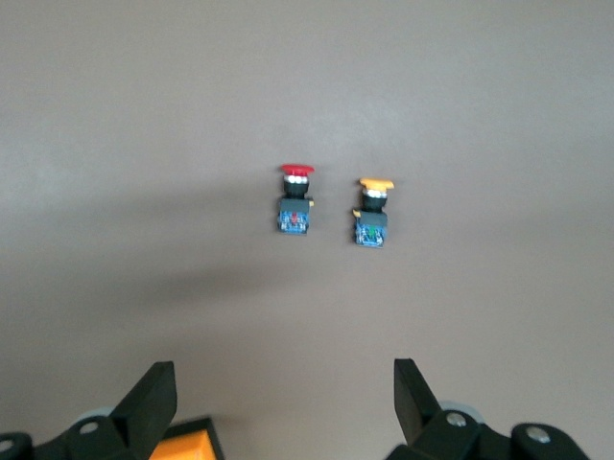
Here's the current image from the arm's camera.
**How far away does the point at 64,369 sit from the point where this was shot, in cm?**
46.0 cm.

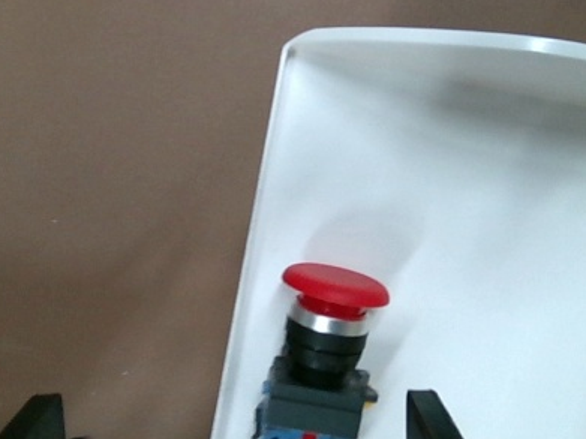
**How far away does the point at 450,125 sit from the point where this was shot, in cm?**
21.8 cm.

